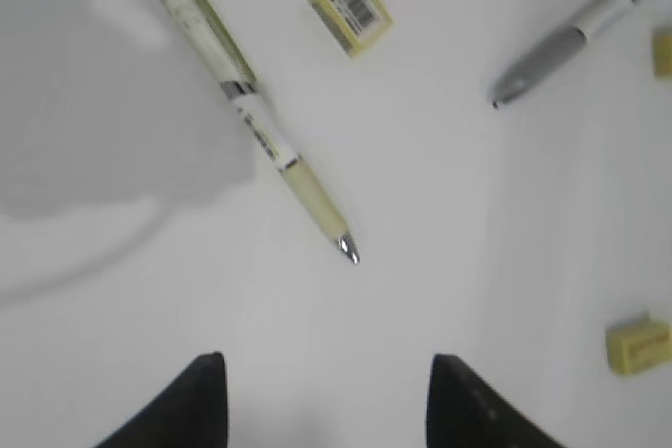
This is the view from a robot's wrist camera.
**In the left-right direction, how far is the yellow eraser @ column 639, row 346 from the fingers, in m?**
0.168 m right, more or less.

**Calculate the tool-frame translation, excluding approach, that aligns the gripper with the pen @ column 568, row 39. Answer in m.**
Move 0.115 m right and 0.074 m up.

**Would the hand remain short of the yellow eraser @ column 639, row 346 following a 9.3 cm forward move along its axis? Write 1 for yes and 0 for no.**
1

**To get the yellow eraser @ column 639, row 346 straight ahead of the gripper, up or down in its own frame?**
Go down.

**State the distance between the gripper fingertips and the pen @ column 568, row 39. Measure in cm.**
Estimated at 22.6 cm.

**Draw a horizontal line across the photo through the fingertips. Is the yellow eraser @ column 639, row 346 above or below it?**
In the photo, the yellow eraser @ column 639, row 346 is above the fingertips.

